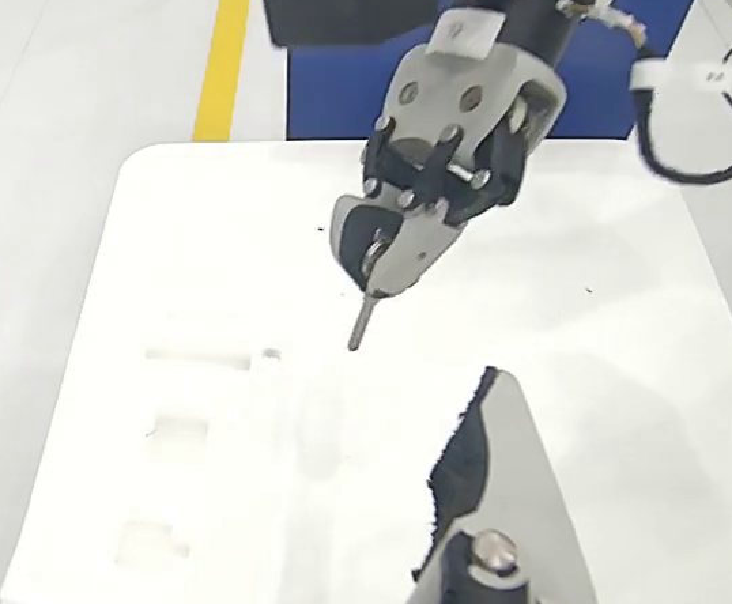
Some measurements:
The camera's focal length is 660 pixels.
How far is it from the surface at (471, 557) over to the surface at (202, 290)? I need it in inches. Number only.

22.9

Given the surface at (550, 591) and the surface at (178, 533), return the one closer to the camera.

surface at (550, 591)

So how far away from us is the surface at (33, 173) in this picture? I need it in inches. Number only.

61.5

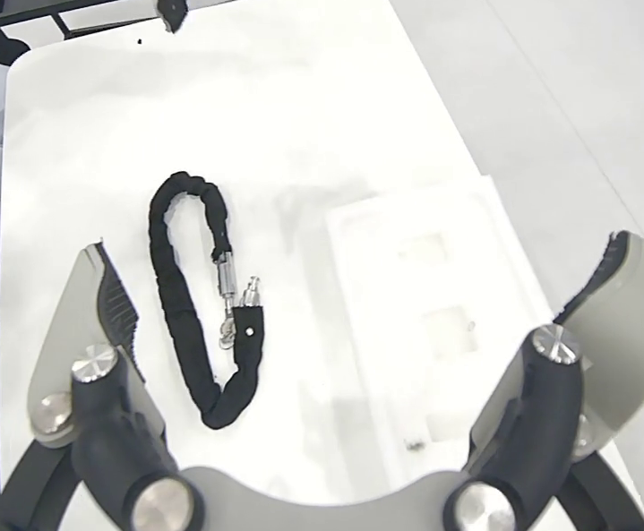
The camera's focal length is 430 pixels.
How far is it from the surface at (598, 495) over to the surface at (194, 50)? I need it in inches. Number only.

27.4

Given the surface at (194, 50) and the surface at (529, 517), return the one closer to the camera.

surface at (529, 517)

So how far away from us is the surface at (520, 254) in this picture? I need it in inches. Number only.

17.7

